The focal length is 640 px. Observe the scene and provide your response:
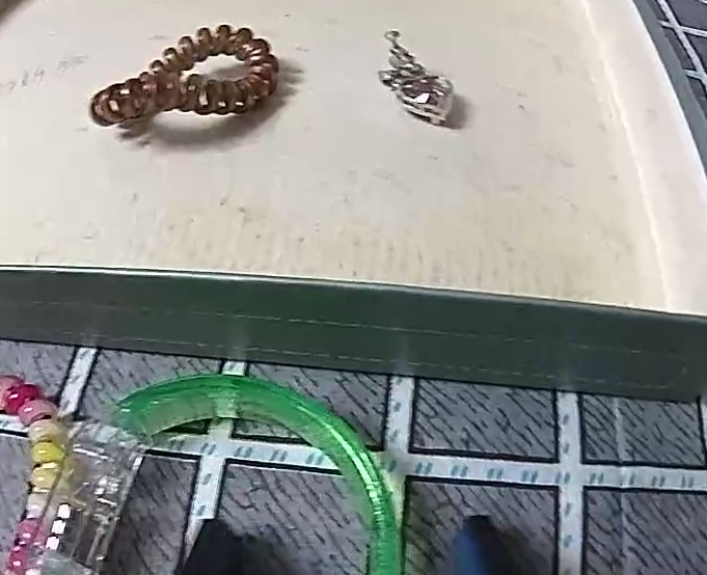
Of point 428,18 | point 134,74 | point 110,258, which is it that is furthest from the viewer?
point 428,18

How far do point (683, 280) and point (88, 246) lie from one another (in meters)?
0.160

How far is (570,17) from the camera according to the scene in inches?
9.62

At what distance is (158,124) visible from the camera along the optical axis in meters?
0.195

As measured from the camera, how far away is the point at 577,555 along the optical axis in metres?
0.119

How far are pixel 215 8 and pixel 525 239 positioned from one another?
162mm

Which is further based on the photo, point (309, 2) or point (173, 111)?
point (309, 2)

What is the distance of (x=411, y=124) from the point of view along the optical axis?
0.194m

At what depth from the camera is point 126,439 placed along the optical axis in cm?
12.8

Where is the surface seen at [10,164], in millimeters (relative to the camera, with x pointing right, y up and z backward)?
(-112, 44, -188)

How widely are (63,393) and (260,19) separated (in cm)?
16.4

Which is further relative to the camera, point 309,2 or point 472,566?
point 309,2

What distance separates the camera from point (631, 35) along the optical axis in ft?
0.650

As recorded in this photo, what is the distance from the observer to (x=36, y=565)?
0.109 metres

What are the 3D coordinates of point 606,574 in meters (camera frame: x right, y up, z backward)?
(0.054, -0.059, -0.117)

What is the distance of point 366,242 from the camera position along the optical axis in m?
0.165

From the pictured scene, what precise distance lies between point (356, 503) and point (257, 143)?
0.363 feet

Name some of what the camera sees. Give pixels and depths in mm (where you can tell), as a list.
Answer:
- silver pendant [422, 90]: 196 mm
- green bangle [385, 531]
- brown spiral hair tie [193, 80]
- grey tray [255, 334]: 134 mm
